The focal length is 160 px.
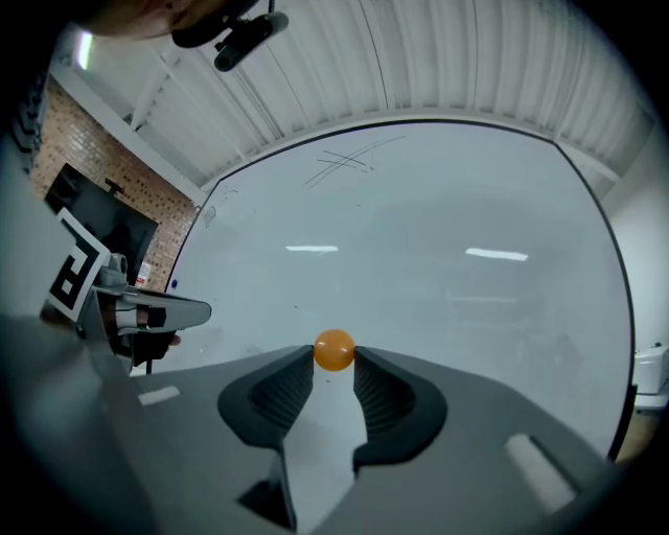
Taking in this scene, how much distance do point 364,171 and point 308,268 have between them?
19.8cm

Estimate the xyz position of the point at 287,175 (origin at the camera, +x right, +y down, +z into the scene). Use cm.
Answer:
(-11.4, -22.1, 34.4)

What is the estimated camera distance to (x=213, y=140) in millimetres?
1436

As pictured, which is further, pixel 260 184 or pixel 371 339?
pixel 260 184

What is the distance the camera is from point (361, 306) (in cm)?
17.1

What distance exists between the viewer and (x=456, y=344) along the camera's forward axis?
0.122 m

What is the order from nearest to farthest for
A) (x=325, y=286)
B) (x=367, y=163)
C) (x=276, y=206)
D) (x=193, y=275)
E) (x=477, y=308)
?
(x=477, y=308) → (x=325, y=286) → (x=367, y=163) → (x=276, y=206) → (x=193, y=275)

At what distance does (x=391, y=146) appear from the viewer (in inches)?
10.41

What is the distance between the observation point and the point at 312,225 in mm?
245

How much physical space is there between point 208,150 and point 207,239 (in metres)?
2.417

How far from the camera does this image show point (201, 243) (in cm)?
38.7

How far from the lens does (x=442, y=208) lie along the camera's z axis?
0.180 meters

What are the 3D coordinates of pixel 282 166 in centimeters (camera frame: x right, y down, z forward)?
(-14.2, -27.0, 37.6)

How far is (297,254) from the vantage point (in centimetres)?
23.2

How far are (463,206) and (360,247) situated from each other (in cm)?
15.4

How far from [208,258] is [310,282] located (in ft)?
1.038

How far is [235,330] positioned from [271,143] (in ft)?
7.204

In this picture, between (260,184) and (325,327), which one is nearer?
(325,327)

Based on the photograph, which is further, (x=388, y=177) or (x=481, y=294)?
(x=388, y=177)

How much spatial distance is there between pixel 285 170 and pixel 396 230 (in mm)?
330

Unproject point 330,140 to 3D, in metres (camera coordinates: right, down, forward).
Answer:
(-0.011, -0.331, 0.352)

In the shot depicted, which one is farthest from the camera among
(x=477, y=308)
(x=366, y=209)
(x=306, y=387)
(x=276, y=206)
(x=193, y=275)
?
(x=193, y=275)

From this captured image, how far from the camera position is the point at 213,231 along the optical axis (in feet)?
1.247
